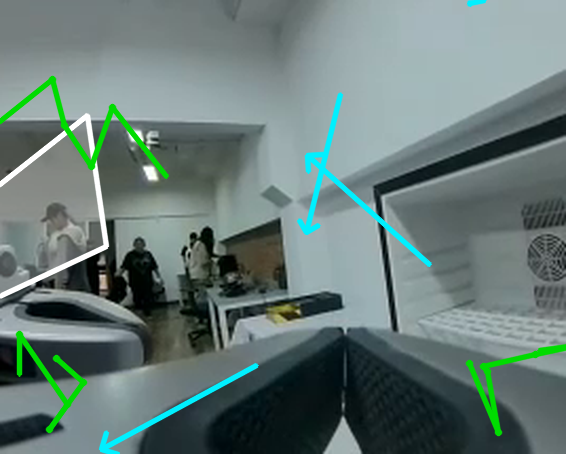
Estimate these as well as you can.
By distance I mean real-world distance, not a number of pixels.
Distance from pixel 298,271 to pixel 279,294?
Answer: roughly 0.48 m
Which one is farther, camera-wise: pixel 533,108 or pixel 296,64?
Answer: It's pixel 296,64.
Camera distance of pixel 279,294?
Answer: Maybe 2.62 m.
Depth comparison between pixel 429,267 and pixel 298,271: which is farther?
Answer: Pixel 298,271, it's more distant.
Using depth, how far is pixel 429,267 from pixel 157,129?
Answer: I'd say 2.24 m.
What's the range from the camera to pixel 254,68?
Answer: Roughly 2.33 m from the viewpoint.
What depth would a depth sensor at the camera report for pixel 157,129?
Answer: It's about 2.26 m away.
